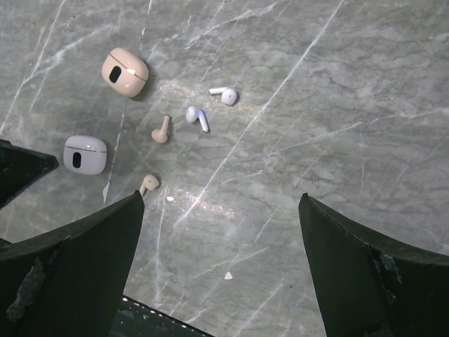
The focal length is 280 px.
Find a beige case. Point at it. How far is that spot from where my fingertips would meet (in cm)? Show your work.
Where the fingertips would meet: pixel (219, 201), depth ≈ 14.9 cm
Beige case: pixel (123, 70), depth ≈ 29.8 cm
Ahead = object depth - fingertip depth = 29.8 - 14.9 = 14.9 cm
Right of the fingertips ≈ -11.0 cm
Down from the fingertips ≈ -12.3 cm
Total distance = √(ahead² + right² + down²) = √(14.9² + (-11.0)² + (-12.3)²) = 22.2 cm
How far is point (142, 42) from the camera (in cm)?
31.9
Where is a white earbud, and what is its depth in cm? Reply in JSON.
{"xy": [228, 93], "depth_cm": 28.1}
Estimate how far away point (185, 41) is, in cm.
30.5
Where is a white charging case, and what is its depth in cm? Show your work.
Pixel: (85, 151)
Opposite edges: (64, 152), (106, 157)
Apparent span = √((106 - 64)² + (157 - 152)²) = 42 px
True span ≈ 4.9 cm
Distance from the camera = focal length · true span / apparent span = 280 · 4.9 / 42 = 32.7 cm
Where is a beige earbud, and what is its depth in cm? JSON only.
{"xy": [150, 182], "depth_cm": 30.8}
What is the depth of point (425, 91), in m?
0.248
